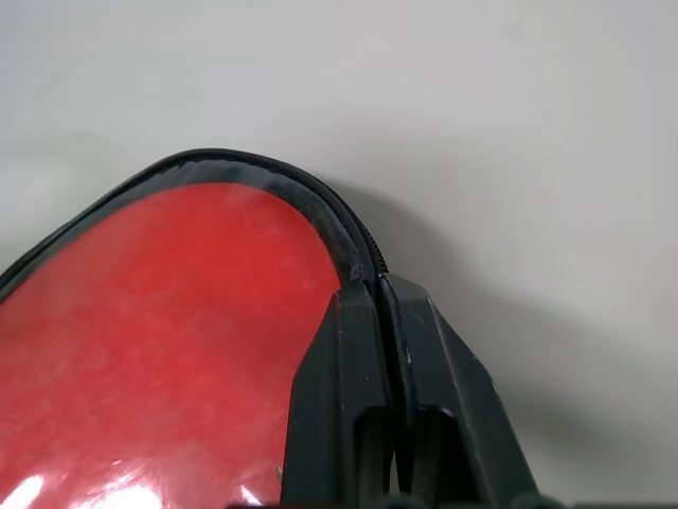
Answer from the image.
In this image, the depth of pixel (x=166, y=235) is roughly 14.0 centimeters.
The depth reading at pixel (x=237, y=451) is 10.1 centimeters.
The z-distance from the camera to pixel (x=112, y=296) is 14.0 centimeters.
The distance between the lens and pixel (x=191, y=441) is 10.8 centimeters.
